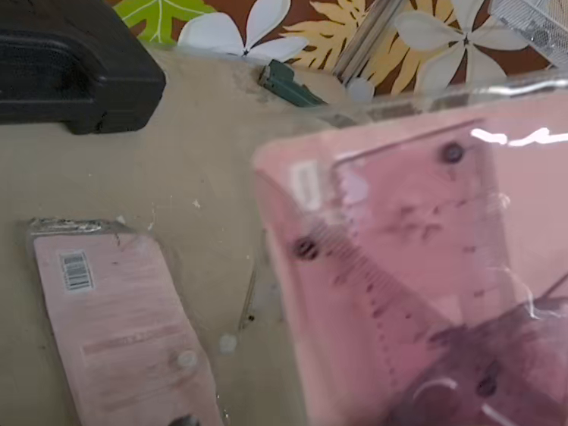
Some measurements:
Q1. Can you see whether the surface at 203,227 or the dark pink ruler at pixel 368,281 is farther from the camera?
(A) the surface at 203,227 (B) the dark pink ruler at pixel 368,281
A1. A

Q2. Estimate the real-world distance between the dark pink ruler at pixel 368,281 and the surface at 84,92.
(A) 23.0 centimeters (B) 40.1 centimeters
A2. B

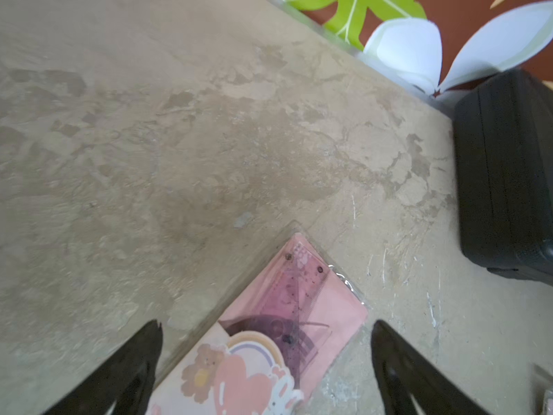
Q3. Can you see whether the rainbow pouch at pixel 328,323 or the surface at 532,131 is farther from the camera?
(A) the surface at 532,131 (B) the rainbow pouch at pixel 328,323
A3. A

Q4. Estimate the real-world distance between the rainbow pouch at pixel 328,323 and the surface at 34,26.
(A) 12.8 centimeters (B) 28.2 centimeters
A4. B

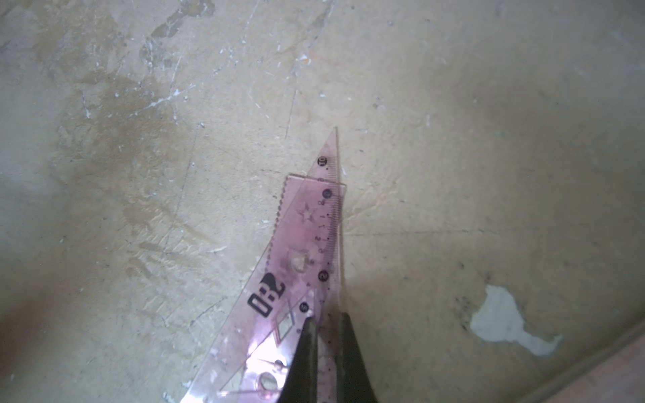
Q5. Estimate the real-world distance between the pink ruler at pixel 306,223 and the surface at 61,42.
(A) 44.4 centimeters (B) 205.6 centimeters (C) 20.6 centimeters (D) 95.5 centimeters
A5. C

